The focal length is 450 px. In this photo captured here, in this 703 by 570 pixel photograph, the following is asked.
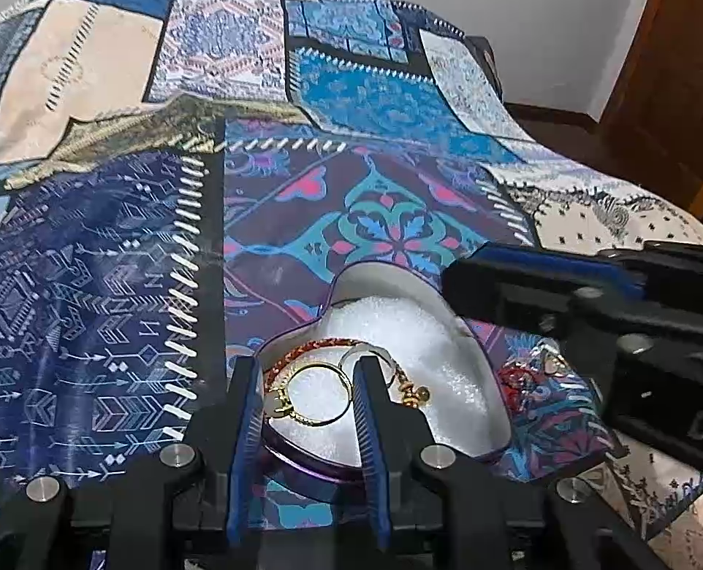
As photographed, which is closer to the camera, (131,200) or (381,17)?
(131,200)

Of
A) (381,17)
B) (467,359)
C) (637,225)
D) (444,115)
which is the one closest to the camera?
(467,359)

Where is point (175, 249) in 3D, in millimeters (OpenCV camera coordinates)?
(-88, -17, 211)

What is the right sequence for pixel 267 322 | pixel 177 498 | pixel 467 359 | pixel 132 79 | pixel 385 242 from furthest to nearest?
pixel 132 79
pixel 385 242
pixel 267 322
pixel 467 359
pixel 177 498

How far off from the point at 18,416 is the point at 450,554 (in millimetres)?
178

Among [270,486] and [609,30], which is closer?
[270,486]

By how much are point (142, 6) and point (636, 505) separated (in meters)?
0.728

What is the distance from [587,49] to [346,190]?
2.097 metres

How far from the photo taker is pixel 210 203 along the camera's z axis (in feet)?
0.771

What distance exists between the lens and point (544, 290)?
11.5 centimetres

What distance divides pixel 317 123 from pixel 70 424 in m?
0.287

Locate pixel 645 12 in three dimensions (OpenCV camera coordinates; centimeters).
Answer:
(142.6, -122.8, 147.7)

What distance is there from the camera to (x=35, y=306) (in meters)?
0.169

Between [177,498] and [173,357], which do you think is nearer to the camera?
[177,498]

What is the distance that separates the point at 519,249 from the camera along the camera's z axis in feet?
0.465

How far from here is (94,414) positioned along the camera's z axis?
15.4 cm

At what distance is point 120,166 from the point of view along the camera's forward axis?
0.764 ft

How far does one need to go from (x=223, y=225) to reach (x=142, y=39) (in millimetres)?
419

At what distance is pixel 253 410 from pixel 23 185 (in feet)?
0.859

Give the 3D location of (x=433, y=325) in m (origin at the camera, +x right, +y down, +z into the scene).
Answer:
(0.034, 0.017, 0.184)

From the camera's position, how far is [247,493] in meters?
0.079

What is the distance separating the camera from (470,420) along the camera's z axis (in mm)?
161

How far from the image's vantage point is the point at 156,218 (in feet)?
0.720
